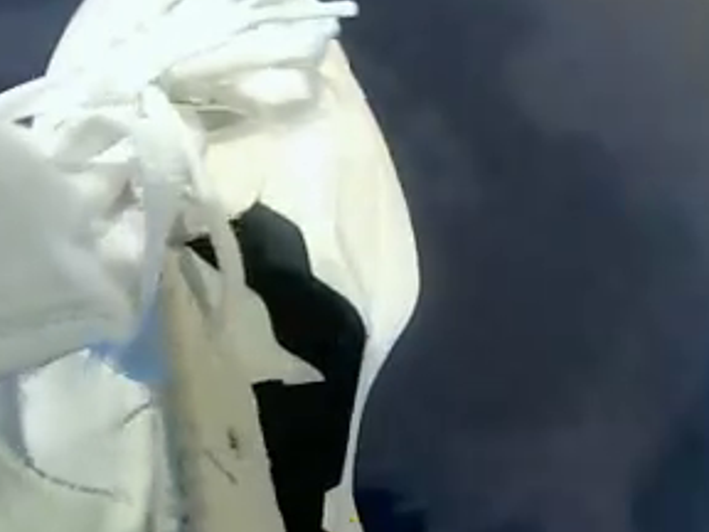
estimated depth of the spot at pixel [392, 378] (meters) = 0.234
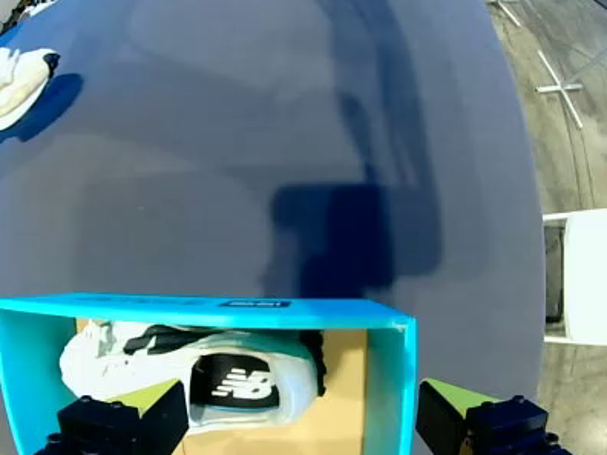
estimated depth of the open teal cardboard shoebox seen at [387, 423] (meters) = 0.213
